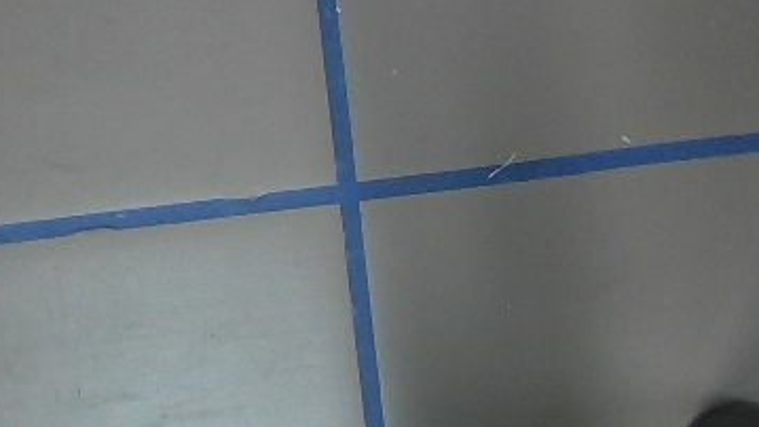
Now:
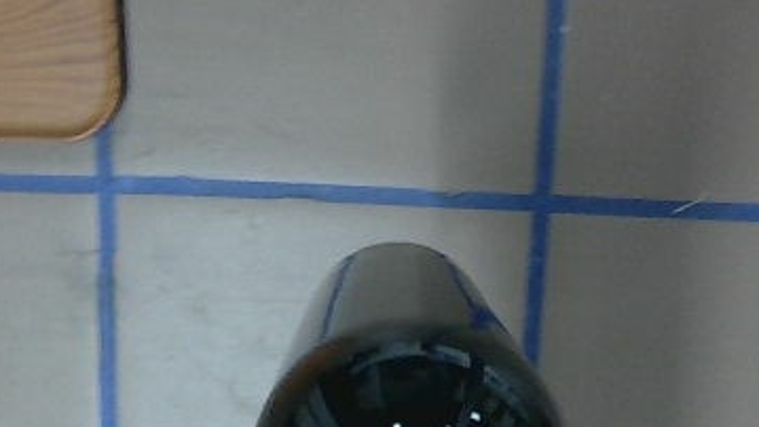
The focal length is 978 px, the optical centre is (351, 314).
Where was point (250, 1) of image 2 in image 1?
[11, 35]
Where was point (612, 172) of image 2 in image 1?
[414, 148]
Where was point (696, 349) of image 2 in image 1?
[543, 321]
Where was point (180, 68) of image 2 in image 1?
out of view
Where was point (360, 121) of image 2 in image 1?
[145, 139]
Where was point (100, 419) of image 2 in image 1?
out of view
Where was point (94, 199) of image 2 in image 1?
out of view
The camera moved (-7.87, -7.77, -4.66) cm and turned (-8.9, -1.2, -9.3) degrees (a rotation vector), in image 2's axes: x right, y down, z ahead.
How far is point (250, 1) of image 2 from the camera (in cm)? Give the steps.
In image 1: (11, 35)
Lens distortion: small
With the camera's turn undone = (11, 35) rotated by (8.9, 1.2, 9.3) degrees = (78, -189)
Shift in y = -189 - 1 = -190 px
Pixels from centre = -189 - 314 = -503 px
Depth = (focal length * move down - pixels from centre * move ahead) / shift = (978 * (-7.77) - (-503) * (-4.66)) / (-190) = (-7599.06 - 2343.98) / (-190) = -9943.04 / (-190) = 52.3 cm
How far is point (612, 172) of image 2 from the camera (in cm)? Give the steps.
In image 1: (414, 148)
Lens distortion: small
With the camera's turn undone = (414, 148) rotated by (8.9, 1.2, 9.3) degrees = (477, 1)
Shift in y = 1 - 172 = -171 px
Pixels from centre = 1 - 314 = -313 px
Depth = (focal length * move down - pixels from centre * move ahead) / shift = (978 * (-7.77) - (-313) * (-4.66)) / (-171) = (-7599.06 - 1458.58) / (-171) = -9057.64 / (-171) = 53.0 cm
